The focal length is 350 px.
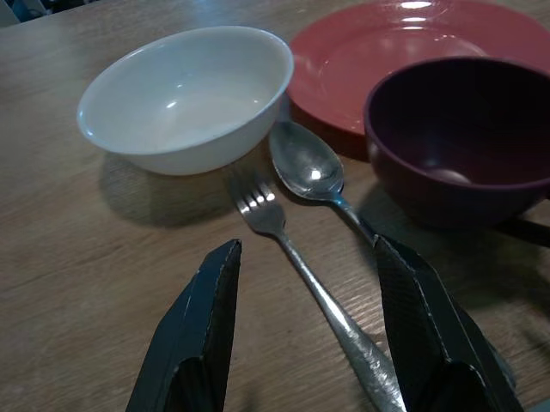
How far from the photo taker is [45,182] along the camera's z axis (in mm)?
269

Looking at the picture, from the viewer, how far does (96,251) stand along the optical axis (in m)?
0.22

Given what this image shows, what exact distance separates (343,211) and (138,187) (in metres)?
0.15

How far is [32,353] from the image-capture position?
0.603ft

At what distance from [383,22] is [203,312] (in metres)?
0.34

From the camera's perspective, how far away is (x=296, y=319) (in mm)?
176

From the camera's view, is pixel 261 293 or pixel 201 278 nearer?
pixel 201 278

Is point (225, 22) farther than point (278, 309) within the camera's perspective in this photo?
Yes

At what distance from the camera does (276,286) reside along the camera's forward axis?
189 millimetres

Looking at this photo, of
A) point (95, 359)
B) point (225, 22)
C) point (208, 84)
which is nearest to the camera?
point (95, 359)

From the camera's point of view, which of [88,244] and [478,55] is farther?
[478,55]

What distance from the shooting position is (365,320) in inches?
6.73

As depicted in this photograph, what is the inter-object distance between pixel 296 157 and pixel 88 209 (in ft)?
0.50

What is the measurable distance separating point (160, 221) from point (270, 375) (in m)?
0.12

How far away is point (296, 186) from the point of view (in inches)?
8.68

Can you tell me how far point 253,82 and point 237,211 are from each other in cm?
11.0

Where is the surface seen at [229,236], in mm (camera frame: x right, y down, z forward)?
(-31, 18, 214)

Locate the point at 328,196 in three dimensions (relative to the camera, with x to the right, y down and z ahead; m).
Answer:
(0.030, -0.006, 0.214)

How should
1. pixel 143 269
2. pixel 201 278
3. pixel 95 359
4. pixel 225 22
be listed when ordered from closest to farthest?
1. pixel 201 278
2. pixel 95 359
3. pixel 143 269
4. pixel 225 22

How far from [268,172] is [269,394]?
13.6 centimetres

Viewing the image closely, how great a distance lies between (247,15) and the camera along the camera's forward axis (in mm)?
410

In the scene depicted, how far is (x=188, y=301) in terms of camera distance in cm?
7.6

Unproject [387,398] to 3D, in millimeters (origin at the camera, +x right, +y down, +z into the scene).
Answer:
(46, 82, 149)
